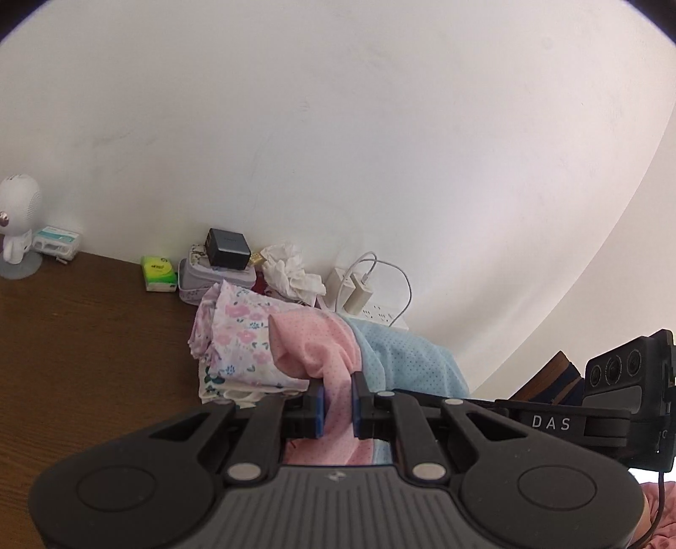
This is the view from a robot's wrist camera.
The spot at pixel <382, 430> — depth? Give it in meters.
0.102 m or so.

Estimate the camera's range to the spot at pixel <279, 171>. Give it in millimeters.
About 416 mm from the camera.

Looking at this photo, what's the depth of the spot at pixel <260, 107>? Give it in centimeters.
It's about 34.5 cm away.

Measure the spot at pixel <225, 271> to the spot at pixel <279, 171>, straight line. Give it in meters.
About 0.161 m apart.

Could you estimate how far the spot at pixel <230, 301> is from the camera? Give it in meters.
0.330 m.

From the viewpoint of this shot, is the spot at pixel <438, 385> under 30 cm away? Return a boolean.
true

